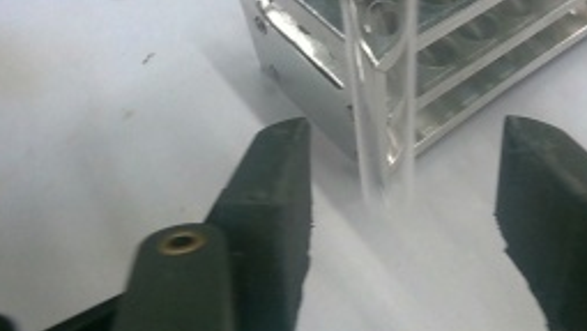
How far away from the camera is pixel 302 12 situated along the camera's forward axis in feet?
0.596

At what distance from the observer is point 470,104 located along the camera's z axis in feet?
0.693

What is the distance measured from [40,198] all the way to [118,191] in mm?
36

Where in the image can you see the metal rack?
(482, 14)

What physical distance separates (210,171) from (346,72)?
0.088 m

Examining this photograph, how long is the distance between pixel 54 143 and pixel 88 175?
3.2cm

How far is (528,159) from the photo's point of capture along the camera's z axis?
85 millimetres

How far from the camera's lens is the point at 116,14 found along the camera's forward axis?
0.320m

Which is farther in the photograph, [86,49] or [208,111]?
[86,49]

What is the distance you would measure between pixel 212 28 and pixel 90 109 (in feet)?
0.259

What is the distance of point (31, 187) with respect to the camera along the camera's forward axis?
24.8cm

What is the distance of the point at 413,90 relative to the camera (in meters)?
0.181

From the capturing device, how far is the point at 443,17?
0.163 meters

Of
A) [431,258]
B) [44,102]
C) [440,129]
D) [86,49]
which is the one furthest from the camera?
[86,49]

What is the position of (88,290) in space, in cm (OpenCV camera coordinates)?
(-7.9, 4.9, 21.1)

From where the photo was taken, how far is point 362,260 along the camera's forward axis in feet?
0.640

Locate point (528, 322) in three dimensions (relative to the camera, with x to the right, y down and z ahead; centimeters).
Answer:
(8.3, 5.6, 16.8)

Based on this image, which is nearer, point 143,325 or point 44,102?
point 143,325
